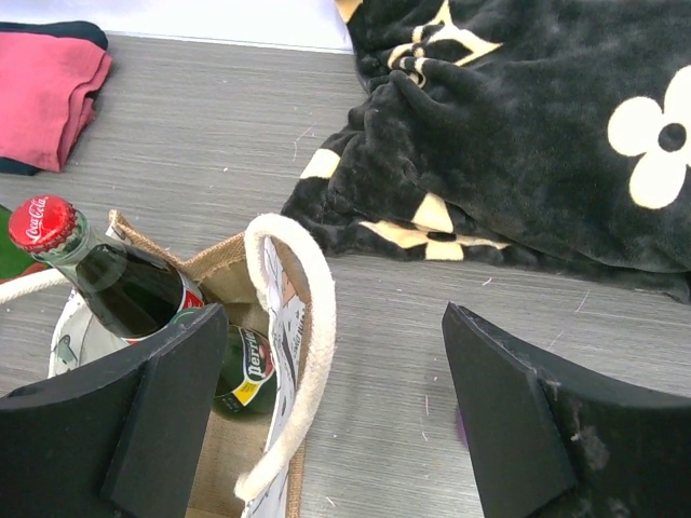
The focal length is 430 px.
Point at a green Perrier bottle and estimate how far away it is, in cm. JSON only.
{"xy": [248, 385], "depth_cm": 27.3}
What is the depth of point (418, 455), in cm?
35.9
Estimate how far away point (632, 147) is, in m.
0.33
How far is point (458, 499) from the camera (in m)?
0.34
